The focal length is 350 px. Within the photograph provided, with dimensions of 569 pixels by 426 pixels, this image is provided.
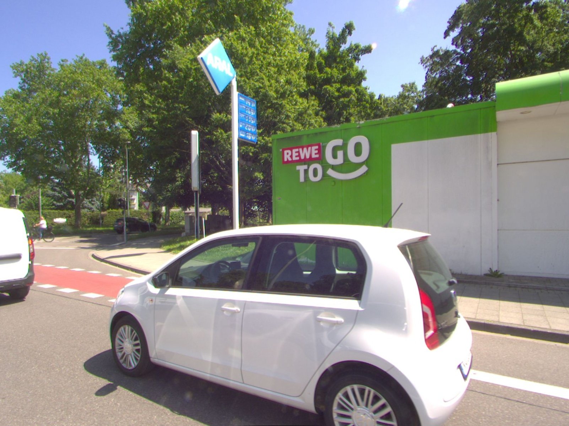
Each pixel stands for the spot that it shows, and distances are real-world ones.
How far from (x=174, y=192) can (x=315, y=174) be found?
1486cm

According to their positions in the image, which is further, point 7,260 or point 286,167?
point 286,167

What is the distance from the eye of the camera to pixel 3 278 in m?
6.20

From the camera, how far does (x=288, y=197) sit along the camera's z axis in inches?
413

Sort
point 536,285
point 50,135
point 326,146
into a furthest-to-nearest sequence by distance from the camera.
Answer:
point 50,135
point 326,146
point 536,285

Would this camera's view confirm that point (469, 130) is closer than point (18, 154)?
Yes

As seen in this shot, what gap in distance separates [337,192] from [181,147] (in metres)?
17.4

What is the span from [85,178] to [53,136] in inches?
207

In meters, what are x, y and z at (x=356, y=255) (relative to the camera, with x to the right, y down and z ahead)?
(0.47, 0.27, 2.29)

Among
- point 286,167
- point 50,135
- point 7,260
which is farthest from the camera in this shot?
point 50,135

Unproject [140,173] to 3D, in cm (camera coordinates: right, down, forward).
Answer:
(-1806, -477, 4364)

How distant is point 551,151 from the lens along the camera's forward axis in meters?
7.40

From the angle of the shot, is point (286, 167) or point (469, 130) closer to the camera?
point (469, 130)

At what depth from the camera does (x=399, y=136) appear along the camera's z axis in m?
8.80

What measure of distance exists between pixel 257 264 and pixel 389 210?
5.51 metres

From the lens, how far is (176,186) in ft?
72.7

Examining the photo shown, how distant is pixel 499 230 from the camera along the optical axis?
771 cm

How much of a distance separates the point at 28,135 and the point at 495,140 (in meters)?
44.6

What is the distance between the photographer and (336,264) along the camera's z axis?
12.4 ft

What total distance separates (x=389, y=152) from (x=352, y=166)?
1.02 m

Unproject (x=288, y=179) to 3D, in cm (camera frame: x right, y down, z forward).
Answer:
(12, -98, 1050)

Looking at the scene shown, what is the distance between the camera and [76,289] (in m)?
7.70

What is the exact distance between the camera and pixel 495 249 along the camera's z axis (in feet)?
25.4
